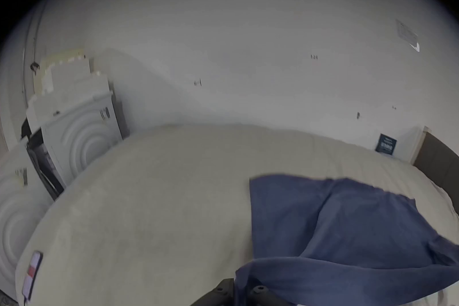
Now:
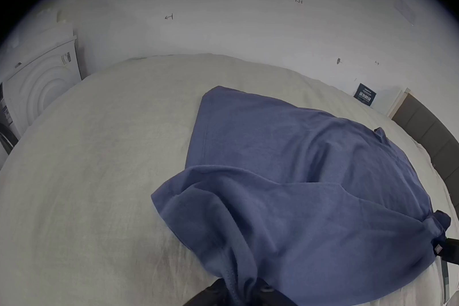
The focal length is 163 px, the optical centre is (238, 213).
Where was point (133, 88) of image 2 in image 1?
[173, 179]
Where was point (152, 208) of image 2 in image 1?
out of view
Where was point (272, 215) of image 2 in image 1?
out of view
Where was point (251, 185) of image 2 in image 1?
out of view
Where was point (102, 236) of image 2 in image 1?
out of view
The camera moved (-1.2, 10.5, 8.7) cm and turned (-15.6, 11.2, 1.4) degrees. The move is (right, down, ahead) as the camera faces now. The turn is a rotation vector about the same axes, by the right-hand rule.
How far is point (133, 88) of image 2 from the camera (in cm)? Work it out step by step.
Match in image 1: (173, 179)
Lens distortion: too large to triangulate
Depth ≈ 25.9 cm
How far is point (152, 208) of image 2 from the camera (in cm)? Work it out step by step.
Match in image 1: out of view, so can't triangulate
Depth ≈ 14.0 cm
